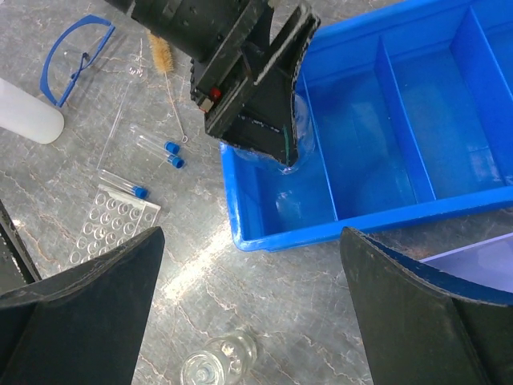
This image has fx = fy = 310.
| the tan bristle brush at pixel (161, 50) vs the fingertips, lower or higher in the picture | Higher |
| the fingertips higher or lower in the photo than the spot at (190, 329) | Higher |
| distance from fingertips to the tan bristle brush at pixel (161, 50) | 15 inches |
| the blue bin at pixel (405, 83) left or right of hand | Right |
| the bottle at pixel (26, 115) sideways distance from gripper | 12 inches left |
